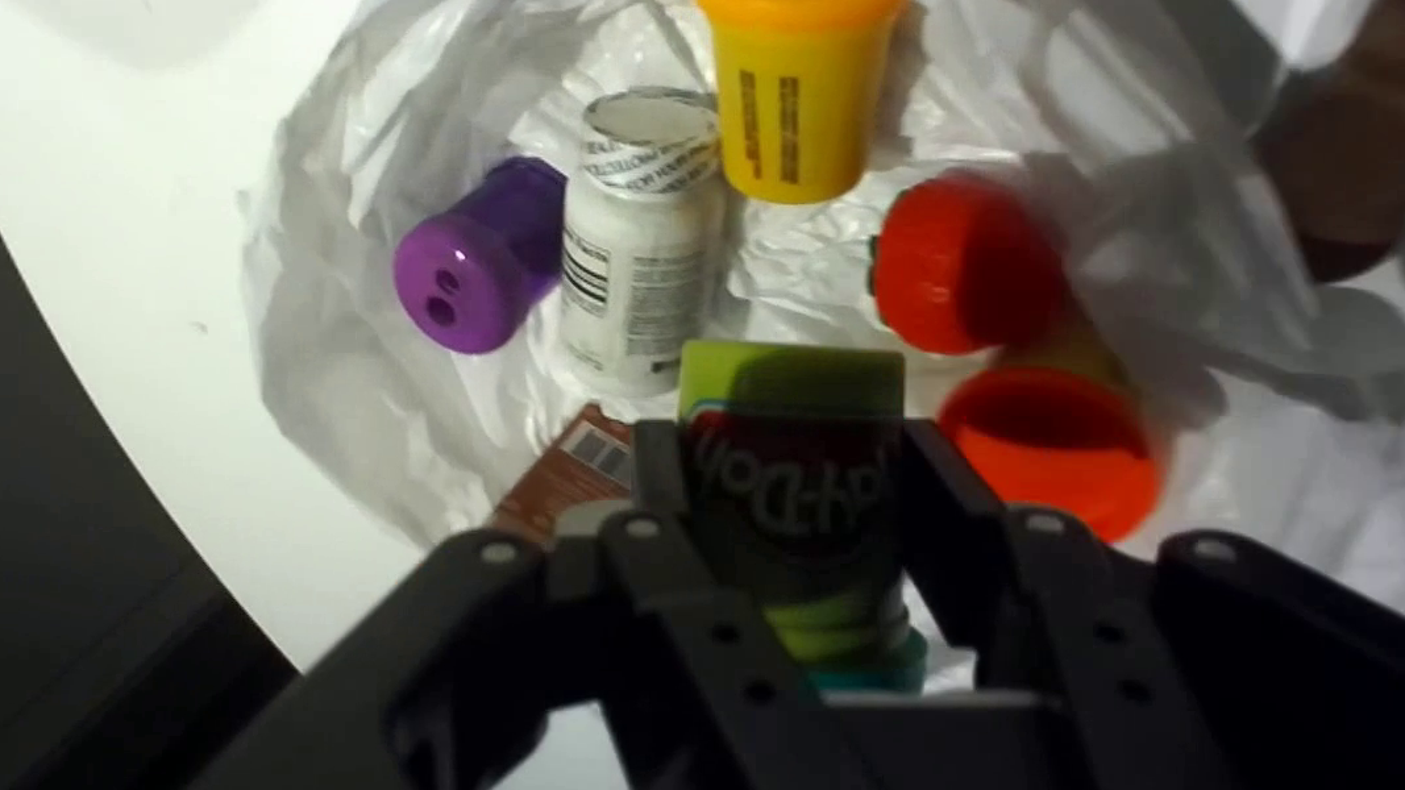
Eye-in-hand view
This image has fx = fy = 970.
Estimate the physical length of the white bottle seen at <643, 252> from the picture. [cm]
9.1 cm.
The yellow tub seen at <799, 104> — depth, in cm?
22.4 cm.
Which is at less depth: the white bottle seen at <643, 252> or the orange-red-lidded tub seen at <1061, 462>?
The orange-red-lidded tub.
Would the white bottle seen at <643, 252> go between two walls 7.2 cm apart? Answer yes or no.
Yes.
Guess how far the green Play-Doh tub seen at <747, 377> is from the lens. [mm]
159 mm.
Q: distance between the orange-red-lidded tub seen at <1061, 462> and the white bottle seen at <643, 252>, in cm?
11.8 cm.
